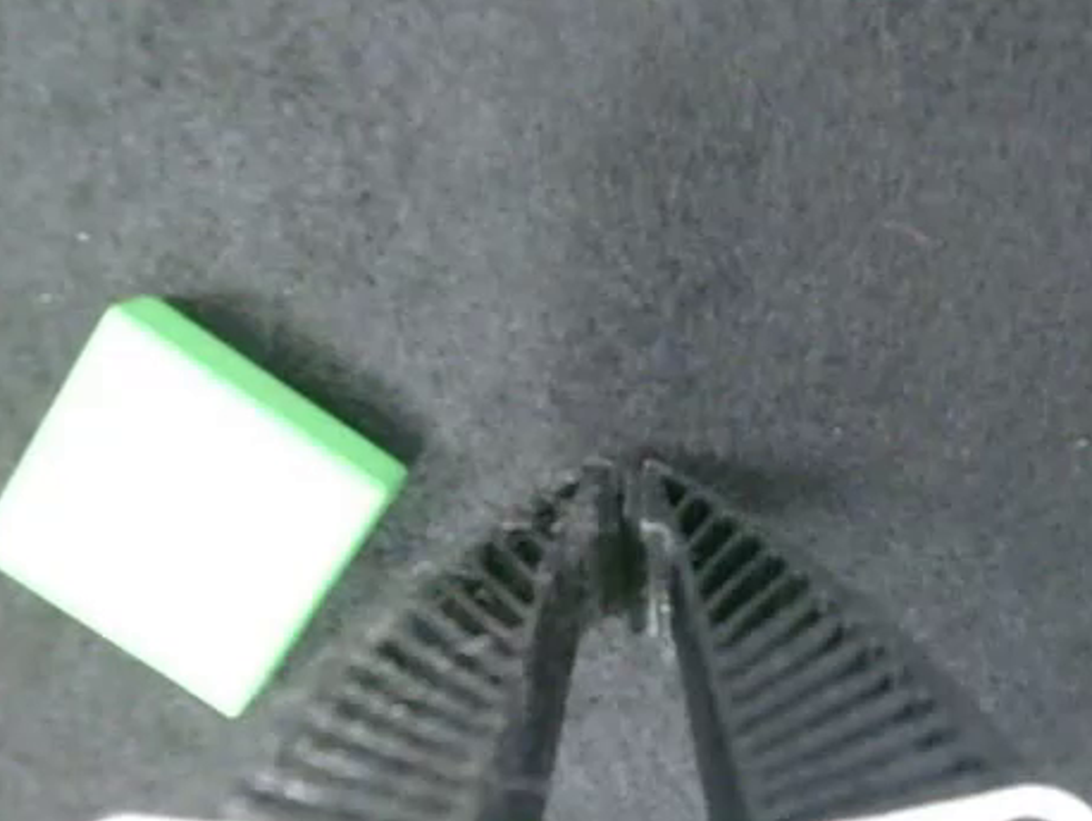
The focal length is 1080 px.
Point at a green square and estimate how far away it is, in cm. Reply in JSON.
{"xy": [184, 507], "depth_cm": 11.9}
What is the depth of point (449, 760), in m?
0.084
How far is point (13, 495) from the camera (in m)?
0.120
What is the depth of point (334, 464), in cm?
11.7
